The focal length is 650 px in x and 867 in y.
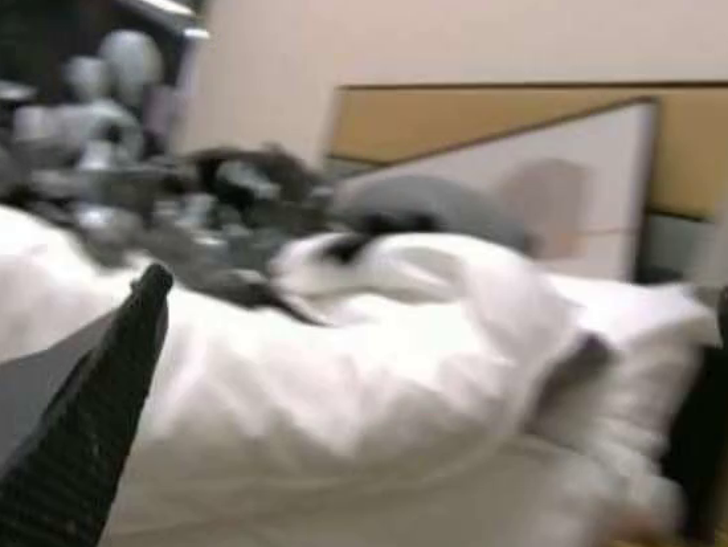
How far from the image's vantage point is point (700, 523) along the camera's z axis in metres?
1.131

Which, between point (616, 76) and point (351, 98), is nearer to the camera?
point (616, 76)

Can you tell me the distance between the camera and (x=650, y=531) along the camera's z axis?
1.032 metres

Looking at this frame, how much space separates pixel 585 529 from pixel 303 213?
94.0cm

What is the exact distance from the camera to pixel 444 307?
0.943 metres

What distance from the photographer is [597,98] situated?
147.4 cm

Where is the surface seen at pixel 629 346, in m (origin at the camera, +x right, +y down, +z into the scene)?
(0.459, 0.096, 1.101)

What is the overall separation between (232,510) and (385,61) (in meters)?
1.913

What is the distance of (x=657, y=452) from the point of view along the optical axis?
1161mm

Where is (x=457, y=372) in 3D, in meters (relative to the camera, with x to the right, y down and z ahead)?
(0.115, 0.095, 0.806)

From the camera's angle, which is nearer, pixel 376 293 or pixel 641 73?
pixel 376 293

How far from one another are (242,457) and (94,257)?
0.200 meters

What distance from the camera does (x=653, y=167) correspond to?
1.332m

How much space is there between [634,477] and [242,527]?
0.664 m

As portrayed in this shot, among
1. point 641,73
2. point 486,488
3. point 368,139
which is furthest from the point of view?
point 368,139

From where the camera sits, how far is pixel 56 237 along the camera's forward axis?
61.9cm

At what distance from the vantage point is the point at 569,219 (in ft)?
4.745

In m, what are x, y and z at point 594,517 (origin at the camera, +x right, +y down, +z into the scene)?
(0.351, 0.281, 0.960)

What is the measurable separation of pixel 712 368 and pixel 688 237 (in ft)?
0.711

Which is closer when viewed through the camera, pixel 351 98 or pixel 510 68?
pixel 510 68

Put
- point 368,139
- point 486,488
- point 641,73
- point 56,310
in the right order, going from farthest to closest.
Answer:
point 368,139 > point 641,73 > point 486,488 > point 56,310

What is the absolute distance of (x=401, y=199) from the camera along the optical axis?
145.8cm

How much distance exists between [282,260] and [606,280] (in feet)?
2.183
